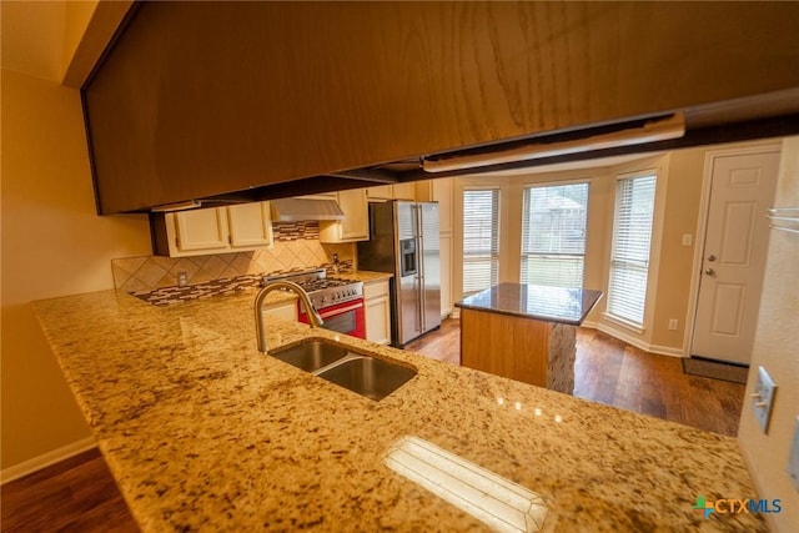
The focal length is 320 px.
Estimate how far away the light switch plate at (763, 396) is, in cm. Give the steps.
Opposite edges: (759, 365), (766, 434)
Physical size ~ 12.9 cm
Size in the image = sqrt((766 - 759)**2 + (434 - 365)**2) = 69 px
Distance = focal length * physical size / size in the image = 320 * 12.9 / 69 = 59.8 cm
